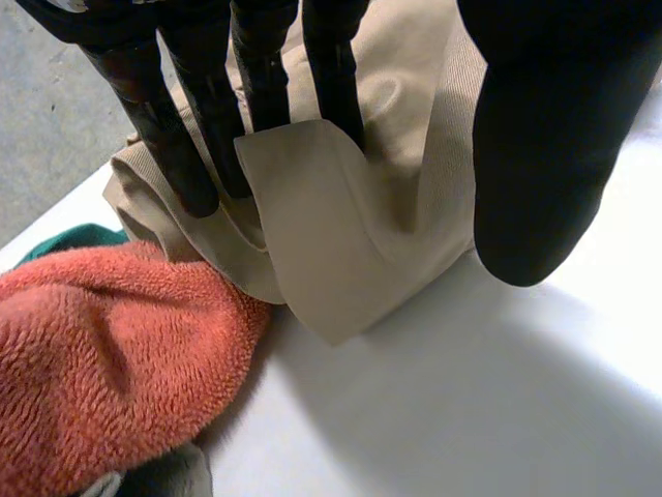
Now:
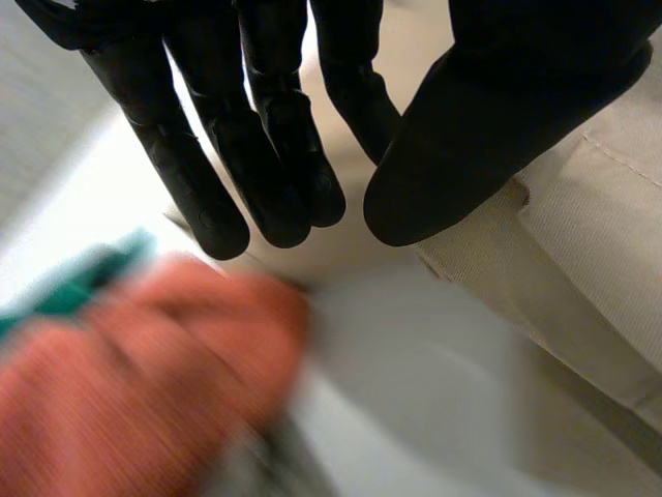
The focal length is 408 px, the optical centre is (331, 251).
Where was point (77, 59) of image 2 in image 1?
hidden
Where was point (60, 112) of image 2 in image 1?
[116, 102]
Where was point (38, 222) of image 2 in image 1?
[70, 203]
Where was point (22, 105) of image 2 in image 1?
[82, 90]
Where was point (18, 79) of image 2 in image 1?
[84, 65]
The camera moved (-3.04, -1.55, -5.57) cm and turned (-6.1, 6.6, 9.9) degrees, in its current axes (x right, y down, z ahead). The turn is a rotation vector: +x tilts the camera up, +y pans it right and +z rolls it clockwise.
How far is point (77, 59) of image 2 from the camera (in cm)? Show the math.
Match in image 1: hidden, so can't triangulate
Depth by eye ≈ 60.4 cm
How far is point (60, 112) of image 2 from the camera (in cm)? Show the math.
Match in image 1: (116, 102)
Lens distortion: small
Without the rotation = (116, 102) rotated by (6.1, -6.6, -9.9) degrees = (11, 86)
Shift in x = 11 − 60 = -49 px
Pixels from centre = 11 − 331 = -320 px
Depth = (focal length × move right − pixels from centre × move ahead) / shift = (408 × (-3.04) − (-320) × (-5.57)) / (-49) = (-1240.32 − 1782.4) / (-49) = -3022.72 / (-49) = 61.7 cm
